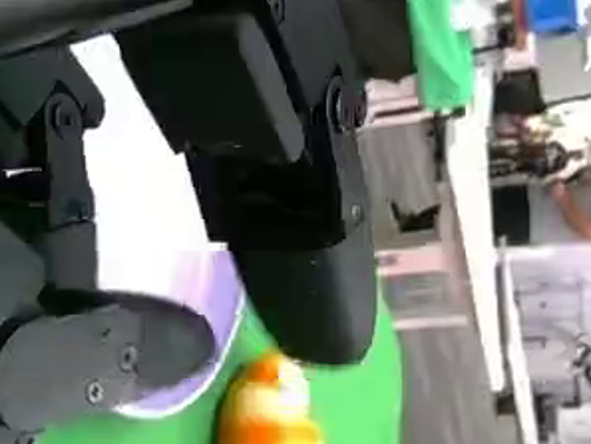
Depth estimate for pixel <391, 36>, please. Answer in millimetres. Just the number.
1088
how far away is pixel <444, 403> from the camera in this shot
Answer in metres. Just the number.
3.934
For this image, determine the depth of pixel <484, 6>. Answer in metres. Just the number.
1.132
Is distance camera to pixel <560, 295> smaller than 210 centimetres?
No.
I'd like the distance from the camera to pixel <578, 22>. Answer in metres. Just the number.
1.163
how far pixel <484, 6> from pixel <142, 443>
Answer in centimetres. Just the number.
97.2
